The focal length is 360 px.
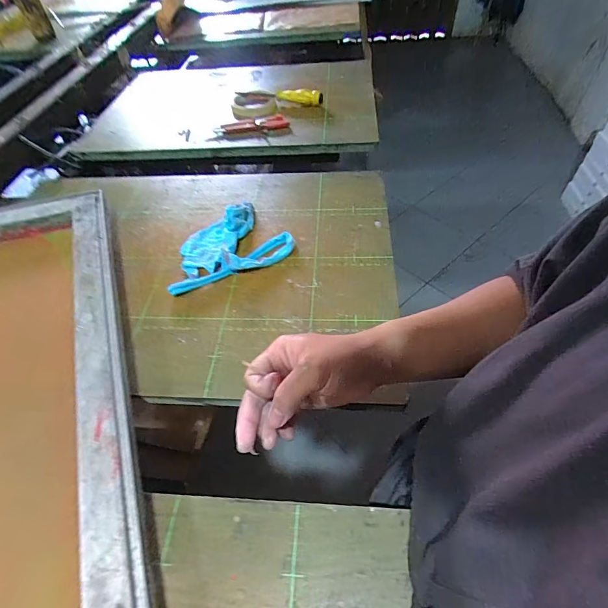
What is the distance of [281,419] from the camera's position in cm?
26.1

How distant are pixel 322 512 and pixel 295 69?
938mm

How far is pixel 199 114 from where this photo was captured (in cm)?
92.0

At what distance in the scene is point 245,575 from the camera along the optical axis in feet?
0.881

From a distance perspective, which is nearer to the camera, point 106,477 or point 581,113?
point 106,477

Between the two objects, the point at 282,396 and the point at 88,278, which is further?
the point at 88,278

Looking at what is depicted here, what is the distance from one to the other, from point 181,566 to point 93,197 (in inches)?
18.83

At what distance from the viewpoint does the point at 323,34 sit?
1091 mm

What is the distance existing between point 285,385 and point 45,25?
155.3 cm

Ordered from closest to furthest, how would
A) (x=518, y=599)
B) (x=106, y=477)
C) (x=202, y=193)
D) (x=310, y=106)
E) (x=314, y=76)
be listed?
(x=518, y=599) → (x=106, y=477) → (x=202, y=193) → (x=310, y=106) → (x=314, y=76)

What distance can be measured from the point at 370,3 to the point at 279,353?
1543 mm

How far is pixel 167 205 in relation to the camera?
0.569m

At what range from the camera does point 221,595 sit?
262 mm

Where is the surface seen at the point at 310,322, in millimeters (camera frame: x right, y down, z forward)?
(7, 21, 408)

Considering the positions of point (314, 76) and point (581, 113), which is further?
point (581, 113)

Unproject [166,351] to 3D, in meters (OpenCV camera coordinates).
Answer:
(-0.151, 0.052, 0.396)

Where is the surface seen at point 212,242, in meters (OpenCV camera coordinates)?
(-0.128, -0.085, 0.502)

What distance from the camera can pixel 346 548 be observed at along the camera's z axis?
275 millimetres

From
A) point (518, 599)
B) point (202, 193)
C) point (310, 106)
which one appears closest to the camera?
point (518, 599)

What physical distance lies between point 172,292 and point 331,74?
72.1cm

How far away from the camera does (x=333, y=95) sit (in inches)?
29.81

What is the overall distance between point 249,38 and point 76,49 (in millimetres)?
504

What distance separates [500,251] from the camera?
1.781m
